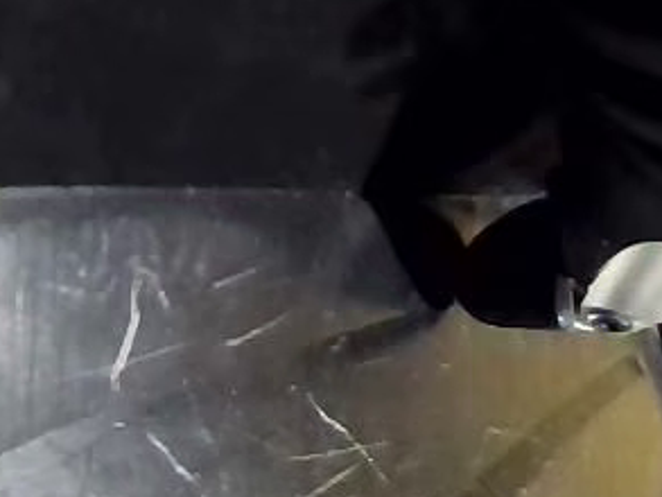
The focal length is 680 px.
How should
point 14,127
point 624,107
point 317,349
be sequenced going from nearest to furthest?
point 624,107, point 14,127, point 317,349

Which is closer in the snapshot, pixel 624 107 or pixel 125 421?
pixel 624 107

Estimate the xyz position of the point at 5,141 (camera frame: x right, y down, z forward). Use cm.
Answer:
(-3.7, -1.2, 7.9)

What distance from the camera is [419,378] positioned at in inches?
4.55

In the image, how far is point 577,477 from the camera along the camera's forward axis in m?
0.135

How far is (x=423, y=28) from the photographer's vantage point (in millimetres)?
81

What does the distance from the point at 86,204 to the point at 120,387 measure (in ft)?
0.078

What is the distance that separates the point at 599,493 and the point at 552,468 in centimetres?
1.5

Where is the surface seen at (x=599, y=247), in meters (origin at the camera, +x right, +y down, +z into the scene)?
(0.027, 0.000, 0.071)

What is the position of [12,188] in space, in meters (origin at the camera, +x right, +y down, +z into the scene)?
(-0.039, -0.007, 0.084)

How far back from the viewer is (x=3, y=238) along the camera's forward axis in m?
0.082

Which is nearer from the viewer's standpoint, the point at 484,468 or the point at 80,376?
the point at 80,376

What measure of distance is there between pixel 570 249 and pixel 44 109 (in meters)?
0.060

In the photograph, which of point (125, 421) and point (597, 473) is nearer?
point (125, 421)

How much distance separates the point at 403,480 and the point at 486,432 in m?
0.022

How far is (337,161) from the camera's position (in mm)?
97

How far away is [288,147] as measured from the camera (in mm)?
93

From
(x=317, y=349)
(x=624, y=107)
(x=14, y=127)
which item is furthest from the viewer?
(x=317, y=349)

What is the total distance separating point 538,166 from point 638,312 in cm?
2.7

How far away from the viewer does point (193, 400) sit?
94 mm

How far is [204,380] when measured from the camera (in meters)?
0.094

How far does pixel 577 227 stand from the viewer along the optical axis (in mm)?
73

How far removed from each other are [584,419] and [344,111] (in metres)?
0.089
